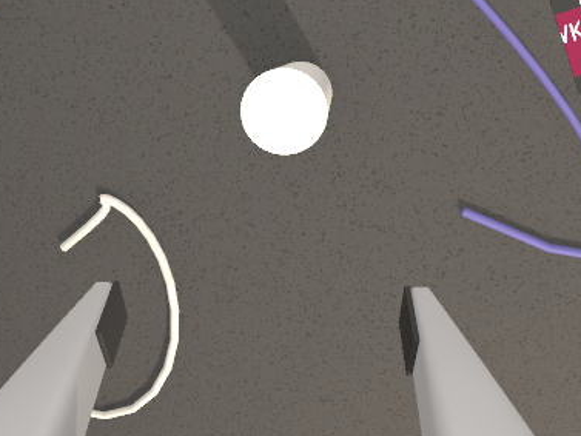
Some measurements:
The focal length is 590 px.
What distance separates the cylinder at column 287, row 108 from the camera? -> ~20.6 cm
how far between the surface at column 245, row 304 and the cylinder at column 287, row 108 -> ~14.8 cm
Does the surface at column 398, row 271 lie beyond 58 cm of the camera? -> no
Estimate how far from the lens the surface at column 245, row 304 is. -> ~32.3 cm
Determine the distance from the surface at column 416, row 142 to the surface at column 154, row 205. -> ~14.2 cm
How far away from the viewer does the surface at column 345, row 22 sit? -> ~27.5 cm
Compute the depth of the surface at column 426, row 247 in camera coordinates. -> ~30.5 cm
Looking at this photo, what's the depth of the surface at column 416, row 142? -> ~28.9 cm
